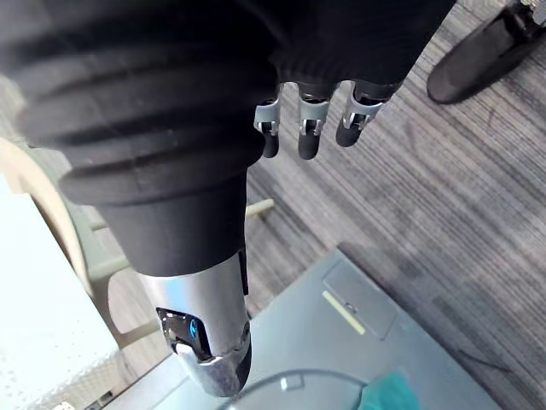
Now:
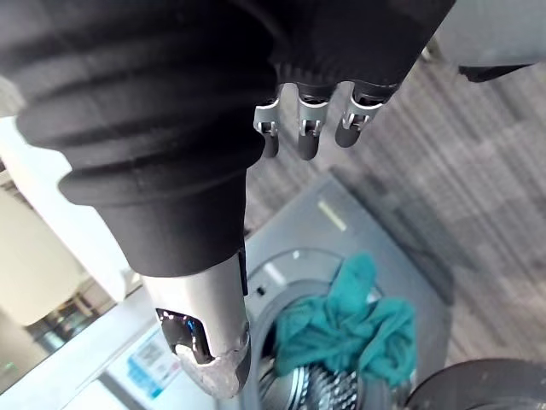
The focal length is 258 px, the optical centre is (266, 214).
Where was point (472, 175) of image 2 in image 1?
[543, 248]
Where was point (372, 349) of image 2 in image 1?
out of view
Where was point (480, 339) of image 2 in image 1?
out of view
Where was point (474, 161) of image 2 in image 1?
[542, 227]
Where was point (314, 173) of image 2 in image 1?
[321, 251]
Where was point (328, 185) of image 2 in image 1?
[339, 265]
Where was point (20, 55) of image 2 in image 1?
on the gripper
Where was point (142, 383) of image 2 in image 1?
out of view
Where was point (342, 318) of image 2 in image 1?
out of view
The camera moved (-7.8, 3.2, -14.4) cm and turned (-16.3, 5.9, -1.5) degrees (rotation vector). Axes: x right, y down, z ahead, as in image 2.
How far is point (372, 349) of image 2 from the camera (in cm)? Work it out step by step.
In image 1: out of view, so can't triangulate
Depth ~ 52.5 cm
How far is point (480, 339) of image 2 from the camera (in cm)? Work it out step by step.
In image 1: out of view, so can't triangulate
Depth ~ 74.9 cm
